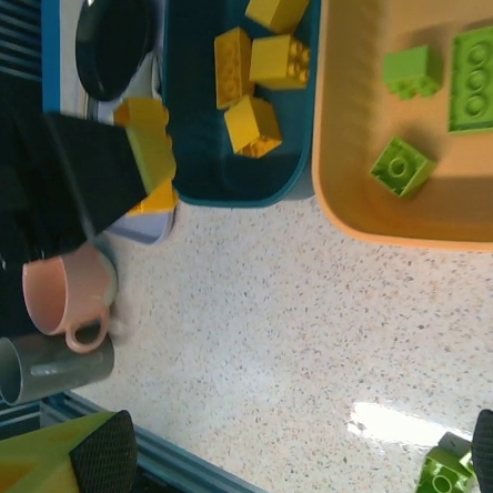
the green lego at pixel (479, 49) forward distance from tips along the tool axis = 24.3 cm.
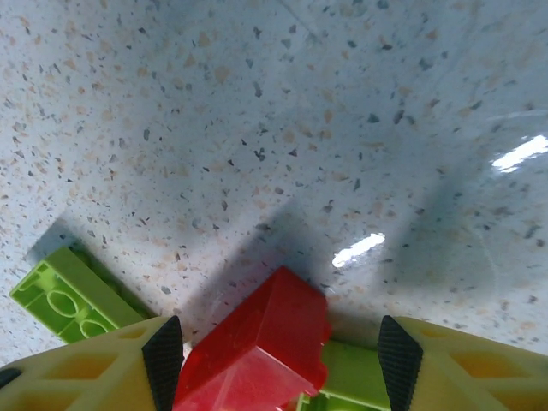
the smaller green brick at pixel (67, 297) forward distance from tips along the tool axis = 2.9 cm.
